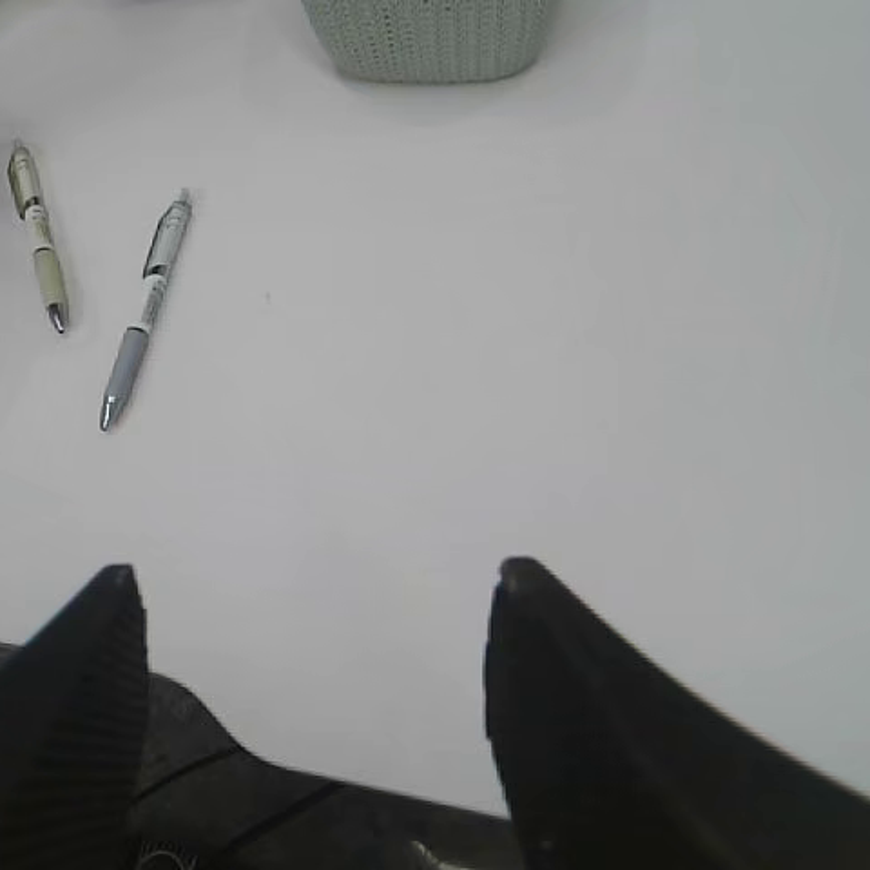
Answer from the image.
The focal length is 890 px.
If I want the fingers aimed exactly at the pen holder seen at x=381, y=40, how do I shift them without going forward, in inches? No need to be exact. Spell it out. Right two inches; up two inches.
Advance the TCP 28 inches along its approach direction: would it remain short of the pen holder seen at x=381, y=40? No.
